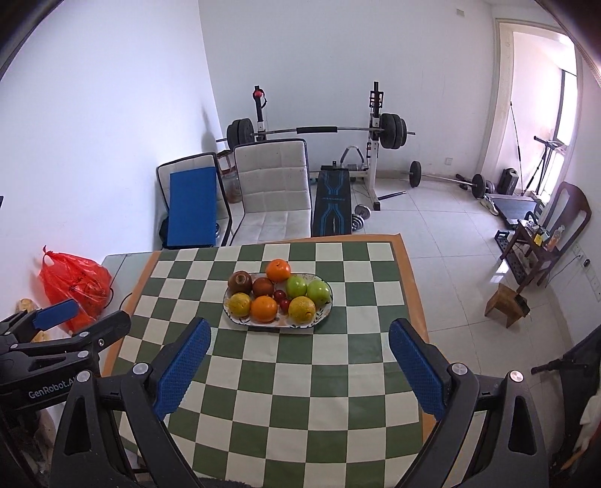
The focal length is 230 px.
Need depth of the dark red fruit at <262, 287> from the camera. [millimeters] roughly 563 mm
Which is at a greater distance from the camera, the white chair at <274, 195> or the green-and-white chequered tablecloth at <300, 375>? the white chair
i need the depth for the brown fruit at <240, 282>
[millimeters] roughly 563 mm
Say how far the oval white plate at <326, 312> is from the white chair at <274, 195>. [millimeters] roughly 933 mm
So how far away from us is the oval white plate at <326, 312> in this picture? [millimeters] roughly 535 mm
Depth reading at the spot at pixel <206, 340>? [millimeters] roughly 109 mm
How far does the dark red fruit at <262, 287> sit from the spot at pixel <439, 305>? [millimeters] roughly 1275 mm
I need to know: is the spot at pixel <303, 413> nearer the camera than the spot at pixel <440, 212> is? yes
